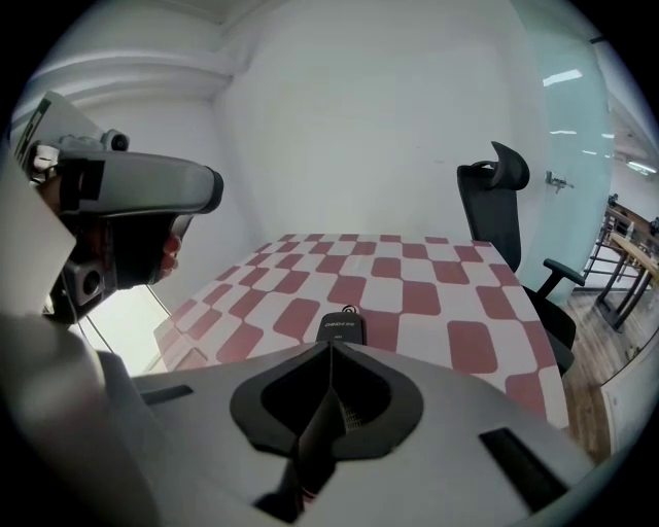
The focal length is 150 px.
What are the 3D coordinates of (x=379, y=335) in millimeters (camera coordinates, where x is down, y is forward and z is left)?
(102, 209, -70)

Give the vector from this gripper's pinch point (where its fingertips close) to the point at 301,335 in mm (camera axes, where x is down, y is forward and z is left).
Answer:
(59, 125, 40)

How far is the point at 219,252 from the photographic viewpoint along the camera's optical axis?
1.22 meters

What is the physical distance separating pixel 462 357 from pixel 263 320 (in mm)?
321

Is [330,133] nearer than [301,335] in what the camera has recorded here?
No

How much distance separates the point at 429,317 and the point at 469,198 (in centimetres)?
45.3

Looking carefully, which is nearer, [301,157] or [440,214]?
[440,214]

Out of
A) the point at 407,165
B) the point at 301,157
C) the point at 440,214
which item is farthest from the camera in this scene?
the point at 301,157

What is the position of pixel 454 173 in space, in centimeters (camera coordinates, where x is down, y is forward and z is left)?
(-51.9, 67.6, -70.6)

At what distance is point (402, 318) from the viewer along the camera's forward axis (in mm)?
224

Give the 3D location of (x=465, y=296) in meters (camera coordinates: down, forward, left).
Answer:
(0.059, 0.225, -0.242)

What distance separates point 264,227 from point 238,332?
1322 millimetres

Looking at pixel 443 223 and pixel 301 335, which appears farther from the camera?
pixel 443 223

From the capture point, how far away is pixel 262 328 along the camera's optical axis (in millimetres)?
251

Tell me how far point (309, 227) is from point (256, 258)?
0.77 meters

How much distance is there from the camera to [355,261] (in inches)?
15.21

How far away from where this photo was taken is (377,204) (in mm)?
950

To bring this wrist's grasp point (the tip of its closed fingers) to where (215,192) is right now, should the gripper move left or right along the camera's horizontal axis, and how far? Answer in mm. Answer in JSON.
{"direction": "left", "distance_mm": 54}

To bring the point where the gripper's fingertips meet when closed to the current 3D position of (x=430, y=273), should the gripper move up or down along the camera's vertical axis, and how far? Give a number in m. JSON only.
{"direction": "up", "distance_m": 0.034}

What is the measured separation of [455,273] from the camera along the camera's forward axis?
280mm

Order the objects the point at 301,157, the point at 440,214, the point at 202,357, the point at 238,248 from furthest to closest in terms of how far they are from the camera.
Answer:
the point at 238,248 → the point at 301,157 → the point at 440,214 → the point at 202,357

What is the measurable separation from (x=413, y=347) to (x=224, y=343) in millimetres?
306

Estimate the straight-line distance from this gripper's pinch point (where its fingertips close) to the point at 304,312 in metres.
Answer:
0.17

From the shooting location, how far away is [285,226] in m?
1.30

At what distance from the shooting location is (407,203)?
34.54 inches

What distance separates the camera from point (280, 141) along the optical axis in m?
0.90

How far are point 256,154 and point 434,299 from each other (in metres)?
1.41
